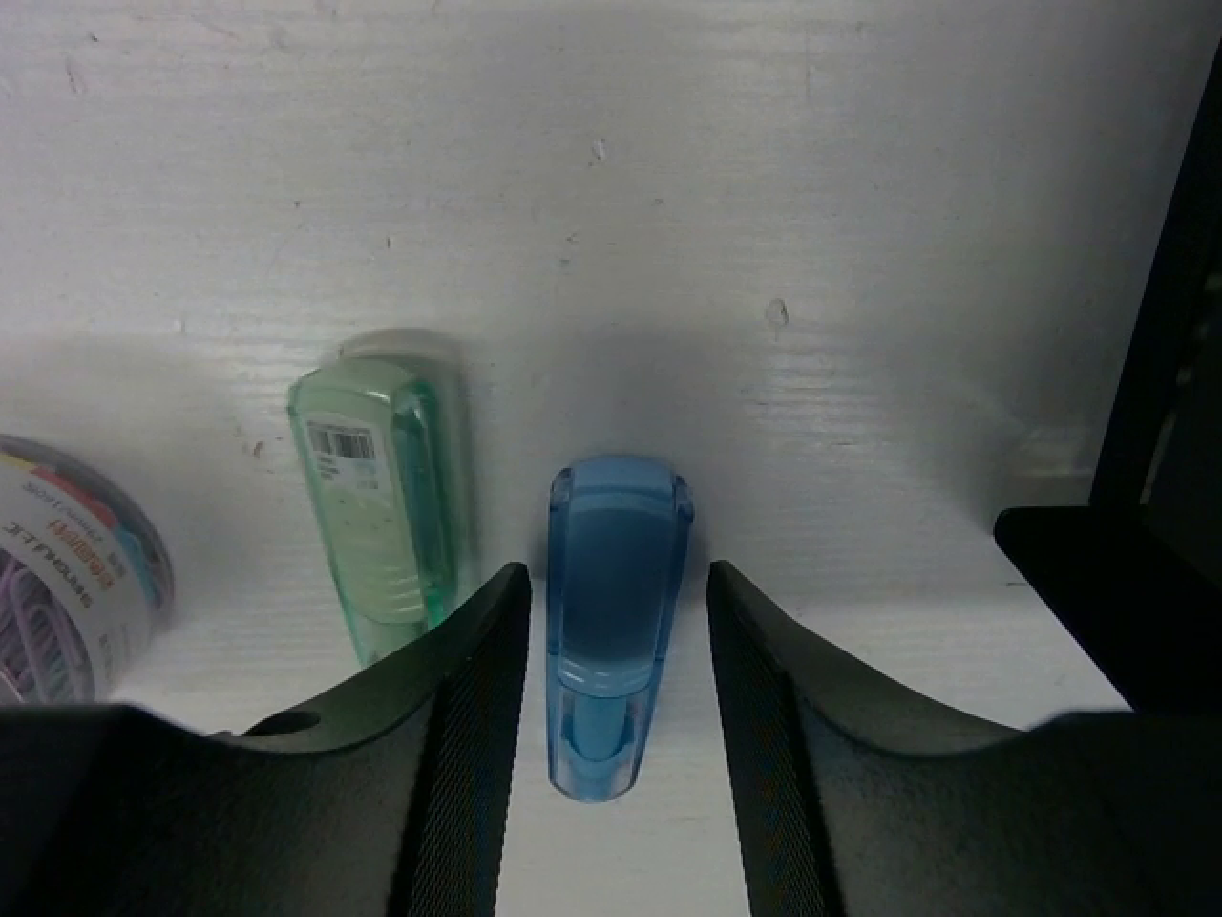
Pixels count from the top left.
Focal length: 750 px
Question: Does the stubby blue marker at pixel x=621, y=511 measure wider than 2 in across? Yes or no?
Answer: no

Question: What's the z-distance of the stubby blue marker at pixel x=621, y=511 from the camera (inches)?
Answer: ~5.3 in

